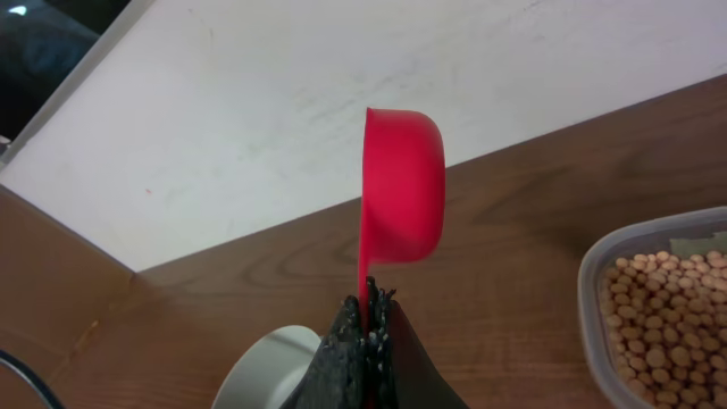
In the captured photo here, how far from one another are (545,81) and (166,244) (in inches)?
30.82

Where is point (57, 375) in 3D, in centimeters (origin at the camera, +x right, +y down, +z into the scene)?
(-63.8, 36.5, 77.0)

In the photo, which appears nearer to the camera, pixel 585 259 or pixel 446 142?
pixel 585 259

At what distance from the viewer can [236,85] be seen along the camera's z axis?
0.475m

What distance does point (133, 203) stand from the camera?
2.380 ft

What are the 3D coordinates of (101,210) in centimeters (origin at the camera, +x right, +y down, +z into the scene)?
(-54.7, 1.7, 77.4)

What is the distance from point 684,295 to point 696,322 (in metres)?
0.017

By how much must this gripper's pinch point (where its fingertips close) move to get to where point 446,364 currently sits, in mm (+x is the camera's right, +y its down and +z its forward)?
(72, 98, 207)

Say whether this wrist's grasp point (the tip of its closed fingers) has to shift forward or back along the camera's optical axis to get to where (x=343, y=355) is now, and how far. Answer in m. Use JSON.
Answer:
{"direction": "back", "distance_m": 0.022}

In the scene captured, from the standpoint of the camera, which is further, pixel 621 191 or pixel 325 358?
pixel 621 191

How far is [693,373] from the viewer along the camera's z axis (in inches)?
6.63

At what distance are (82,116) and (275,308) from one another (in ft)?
1.455

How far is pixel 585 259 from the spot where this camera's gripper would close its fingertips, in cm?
18.4

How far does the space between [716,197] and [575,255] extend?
0.341 ft

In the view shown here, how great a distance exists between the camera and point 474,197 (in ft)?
1.384

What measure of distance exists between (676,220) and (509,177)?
20.9 centimetres

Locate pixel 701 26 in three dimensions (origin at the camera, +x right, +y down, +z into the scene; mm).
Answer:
(303, -156, 325)

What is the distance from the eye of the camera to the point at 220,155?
56.8 centimetres

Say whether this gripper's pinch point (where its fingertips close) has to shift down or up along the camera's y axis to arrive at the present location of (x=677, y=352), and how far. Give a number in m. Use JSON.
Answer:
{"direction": "down", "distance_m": 0.036}

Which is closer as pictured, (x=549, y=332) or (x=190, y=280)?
(x=549, y=332)

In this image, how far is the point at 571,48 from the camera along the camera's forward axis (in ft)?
1.178

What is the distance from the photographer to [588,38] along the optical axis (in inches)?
13.77

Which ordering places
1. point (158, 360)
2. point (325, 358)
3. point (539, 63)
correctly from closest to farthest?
point (325, 358) < point (539, 63) < point (158, 360)

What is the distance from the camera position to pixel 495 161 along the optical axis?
1.446 ft

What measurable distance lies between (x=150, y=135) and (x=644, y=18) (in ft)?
2.097

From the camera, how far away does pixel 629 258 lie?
8.57 inches

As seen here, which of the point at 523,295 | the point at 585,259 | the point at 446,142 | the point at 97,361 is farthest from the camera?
the point at 97,361
